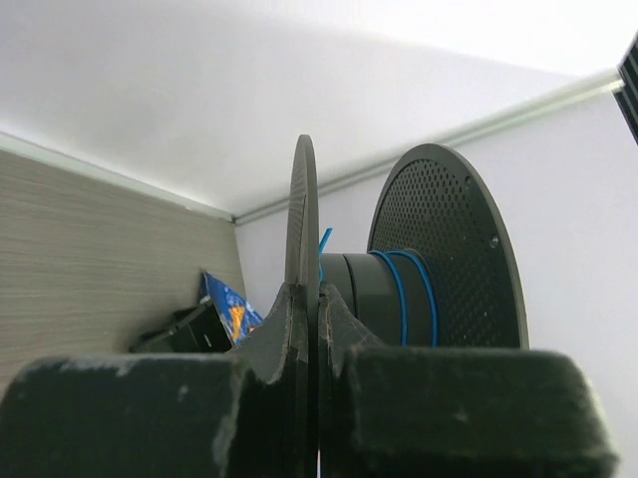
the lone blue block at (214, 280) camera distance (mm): Not in the image
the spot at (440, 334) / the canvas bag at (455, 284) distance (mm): Not found
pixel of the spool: (449, 249)
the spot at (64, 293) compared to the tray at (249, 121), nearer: Not in this picture
